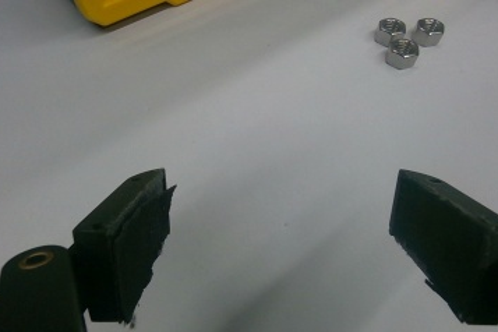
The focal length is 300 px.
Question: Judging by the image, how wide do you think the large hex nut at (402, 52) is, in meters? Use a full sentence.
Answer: The real-world width of the large hex nut at (402, 52) is close to 0.021 m.

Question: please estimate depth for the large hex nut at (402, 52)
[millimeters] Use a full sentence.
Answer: Relative to the camera, the large hex nut at (402, 52) sits at a depth of 230 mm.

